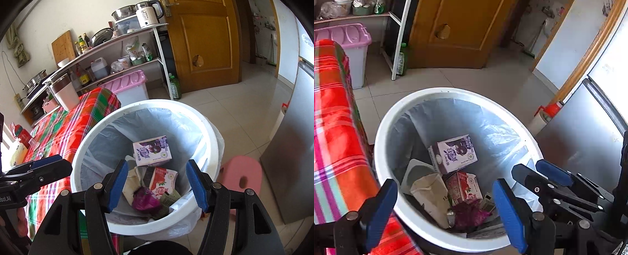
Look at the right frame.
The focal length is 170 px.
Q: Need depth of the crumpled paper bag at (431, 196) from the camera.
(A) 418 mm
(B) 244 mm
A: (B) 244 mm
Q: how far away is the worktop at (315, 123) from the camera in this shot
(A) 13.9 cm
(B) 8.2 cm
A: (A) 13.9 cm
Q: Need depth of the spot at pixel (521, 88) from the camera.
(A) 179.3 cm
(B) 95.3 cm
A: (A) 179.3 cm
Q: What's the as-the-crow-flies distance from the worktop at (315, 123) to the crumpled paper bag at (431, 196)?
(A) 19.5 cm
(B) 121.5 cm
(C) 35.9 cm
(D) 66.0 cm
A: (A) 19.5 cm
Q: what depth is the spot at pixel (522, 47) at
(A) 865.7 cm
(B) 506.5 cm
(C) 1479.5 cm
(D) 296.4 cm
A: (D) 296.4 cm
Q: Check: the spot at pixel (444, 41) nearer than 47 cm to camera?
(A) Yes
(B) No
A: (B) No
